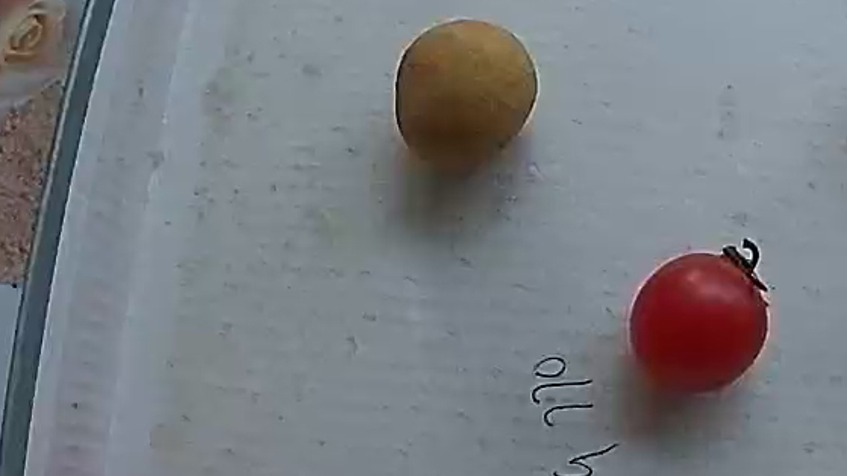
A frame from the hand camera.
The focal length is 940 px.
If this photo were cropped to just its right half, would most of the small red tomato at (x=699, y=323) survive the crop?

yes

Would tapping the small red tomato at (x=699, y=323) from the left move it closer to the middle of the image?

no

